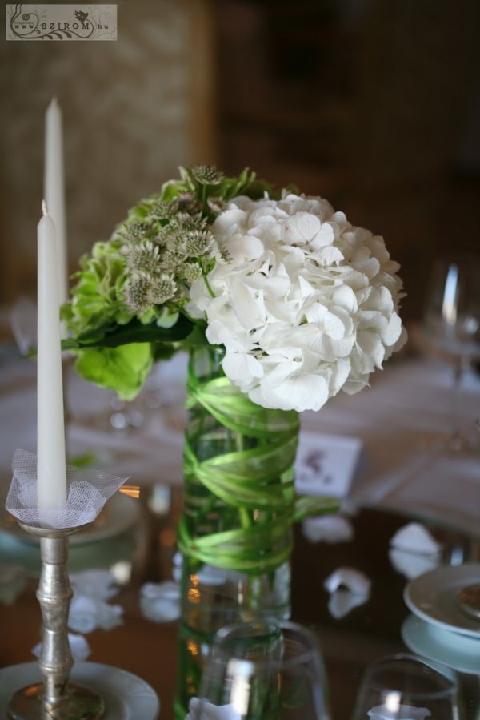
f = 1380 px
the white taper candle at (49, 376) len: 21.3 cm
the place card width across: 8.6 cm
further back: the white taper candle at (49, 376) or the place card: the place card
the tulle ribbon around candle at (77, 500) / the place card at (326, 464) distance: 61.7 cm
